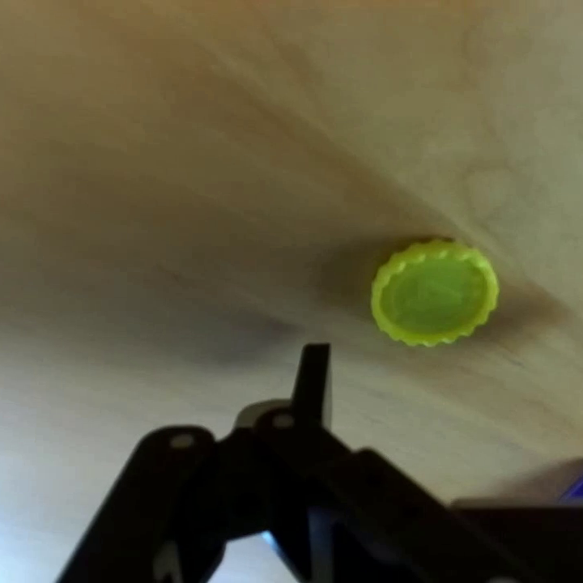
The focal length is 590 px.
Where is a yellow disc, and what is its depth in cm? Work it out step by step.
Location: (434, 293)
Endpoints: (370, 304), (498, 281)
Size in pixels = sqrt((498 - 370)^2 + (304 - 281)^2) = 130 px
Real size ≈ 3.3 cm
Distance = focal length * real size / size in pixels = 590 * 3.3 / 130 = 15.0 cm
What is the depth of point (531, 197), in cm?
13.8
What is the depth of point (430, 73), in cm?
11.6
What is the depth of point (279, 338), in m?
0.163
